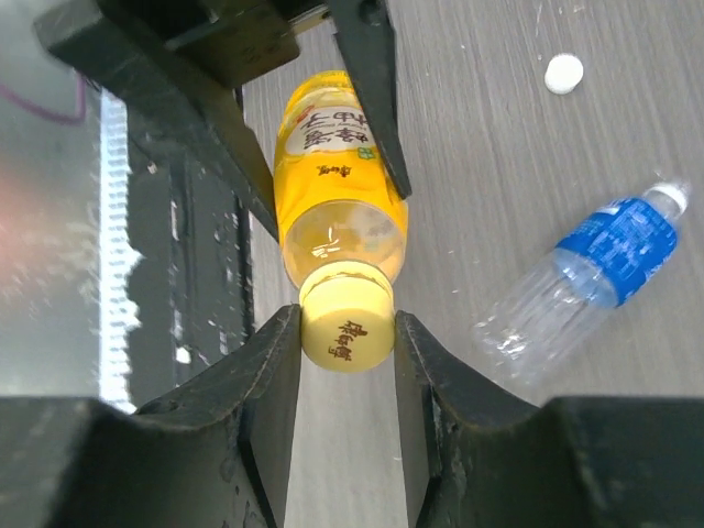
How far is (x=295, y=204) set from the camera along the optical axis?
18.0cm

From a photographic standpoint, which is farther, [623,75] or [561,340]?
[623,75]

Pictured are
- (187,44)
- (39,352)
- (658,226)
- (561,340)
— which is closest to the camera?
(187,44)

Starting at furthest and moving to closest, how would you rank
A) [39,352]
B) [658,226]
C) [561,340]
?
[39,352], [561,340], [658,226]

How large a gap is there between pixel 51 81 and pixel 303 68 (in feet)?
0.837

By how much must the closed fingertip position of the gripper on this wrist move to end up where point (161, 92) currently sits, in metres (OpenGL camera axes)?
(-0.063, 0.075, -0.011)

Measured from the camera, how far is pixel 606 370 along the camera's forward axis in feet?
1.258

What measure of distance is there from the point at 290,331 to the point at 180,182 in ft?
1.193

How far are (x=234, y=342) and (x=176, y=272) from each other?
0.275 feet

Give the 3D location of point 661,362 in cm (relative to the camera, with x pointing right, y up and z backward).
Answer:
(25.3, -8.0, -38.2)

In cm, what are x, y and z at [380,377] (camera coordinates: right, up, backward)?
(2.3, -9.5, -39.6)

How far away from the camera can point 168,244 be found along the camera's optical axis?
431 millimetres

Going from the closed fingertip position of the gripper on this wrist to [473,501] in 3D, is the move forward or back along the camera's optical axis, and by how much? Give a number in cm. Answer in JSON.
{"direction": "back", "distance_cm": 9.0}

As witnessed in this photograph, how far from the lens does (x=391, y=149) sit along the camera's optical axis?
0.189 meters

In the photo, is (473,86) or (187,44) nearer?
(187,44)

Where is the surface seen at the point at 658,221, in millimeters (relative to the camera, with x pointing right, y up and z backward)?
(228, 31, -348)

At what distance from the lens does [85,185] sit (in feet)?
1.473

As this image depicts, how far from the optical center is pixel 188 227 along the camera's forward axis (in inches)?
17.10

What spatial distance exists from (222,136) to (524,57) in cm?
37.3

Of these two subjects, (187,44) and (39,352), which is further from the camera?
(39,352)

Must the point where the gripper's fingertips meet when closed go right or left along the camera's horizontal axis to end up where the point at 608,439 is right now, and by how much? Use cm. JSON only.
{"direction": "right", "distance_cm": 1.9}

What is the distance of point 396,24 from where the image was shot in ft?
1.530

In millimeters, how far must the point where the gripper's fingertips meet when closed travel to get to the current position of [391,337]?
15

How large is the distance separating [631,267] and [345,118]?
0.824 feet

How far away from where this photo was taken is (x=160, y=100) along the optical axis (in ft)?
0.532

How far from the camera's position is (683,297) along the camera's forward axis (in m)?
0.391

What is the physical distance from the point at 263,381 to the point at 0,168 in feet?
1.652
